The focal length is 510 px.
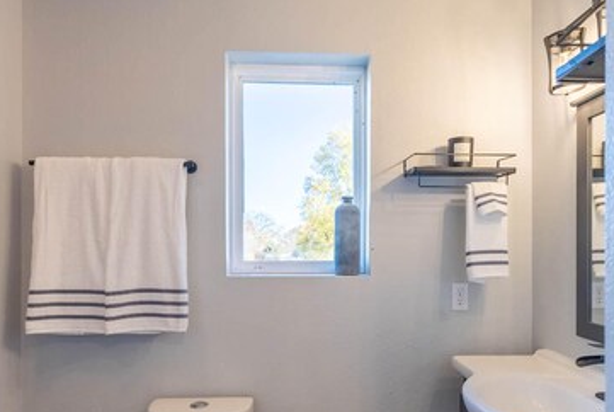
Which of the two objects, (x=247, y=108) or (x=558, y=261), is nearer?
(x=558, y=261)

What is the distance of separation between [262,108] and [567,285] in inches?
54.1

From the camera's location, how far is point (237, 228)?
2.11 m

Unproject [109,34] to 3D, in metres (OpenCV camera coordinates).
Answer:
(-0.75, -0.65, 2.03)

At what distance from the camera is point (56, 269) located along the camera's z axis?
1.84m

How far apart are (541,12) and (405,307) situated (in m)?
1.25

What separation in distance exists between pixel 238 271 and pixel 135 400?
0.64 meters

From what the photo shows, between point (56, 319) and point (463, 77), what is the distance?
179 centimetres

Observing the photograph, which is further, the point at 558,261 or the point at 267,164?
the point at 267,164

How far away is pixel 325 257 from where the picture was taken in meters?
2.11

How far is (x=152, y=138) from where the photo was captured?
200 cm

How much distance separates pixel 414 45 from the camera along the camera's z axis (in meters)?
2.06

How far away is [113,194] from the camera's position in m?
1.89

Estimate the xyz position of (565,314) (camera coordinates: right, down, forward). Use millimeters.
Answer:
(924, 388, 1748)

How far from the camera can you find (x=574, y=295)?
1.70 metres

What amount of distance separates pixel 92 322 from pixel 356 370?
1.00 meters

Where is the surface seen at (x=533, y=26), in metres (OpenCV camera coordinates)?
(0.91, -0.71, 2.06)

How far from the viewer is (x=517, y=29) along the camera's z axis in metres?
2.08

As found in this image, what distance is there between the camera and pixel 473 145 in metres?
1.99

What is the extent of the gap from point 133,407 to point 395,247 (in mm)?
1187
